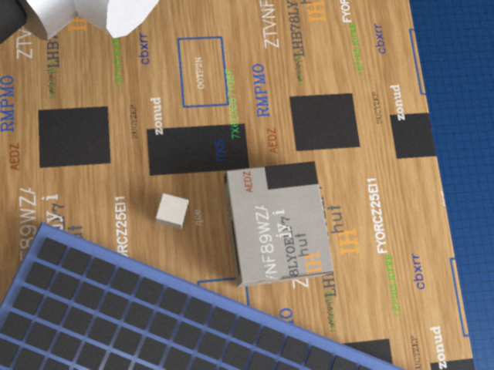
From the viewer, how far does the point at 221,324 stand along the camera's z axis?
46.3 centimetres

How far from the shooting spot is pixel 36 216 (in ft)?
1.589

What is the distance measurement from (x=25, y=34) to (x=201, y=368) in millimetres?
299

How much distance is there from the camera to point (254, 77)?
1.747 feet

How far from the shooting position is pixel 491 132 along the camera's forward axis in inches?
62.11

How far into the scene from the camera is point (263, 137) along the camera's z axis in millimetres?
520

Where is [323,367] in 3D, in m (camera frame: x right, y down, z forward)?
(0.055, 0.132, 0.464)

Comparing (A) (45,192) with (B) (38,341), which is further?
(A) (45,192)

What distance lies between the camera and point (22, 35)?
519 mm

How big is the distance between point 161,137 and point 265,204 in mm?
105

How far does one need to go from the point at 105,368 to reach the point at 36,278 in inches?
3.16

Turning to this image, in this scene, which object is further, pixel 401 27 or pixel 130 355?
pixel 401 27

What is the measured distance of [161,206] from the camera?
47.7cm

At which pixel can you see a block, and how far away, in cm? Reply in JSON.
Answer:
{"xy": [171, 211], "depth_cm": 47.7}

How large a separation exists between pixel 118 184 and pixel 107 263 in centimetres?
6.6

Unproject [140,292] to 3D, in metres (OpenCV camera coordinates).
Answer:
(-0.077, 0.078, 0.462)

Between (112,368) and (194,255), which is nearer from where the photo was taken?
(112,368)

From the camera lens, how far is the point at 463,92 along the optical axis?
1.596m
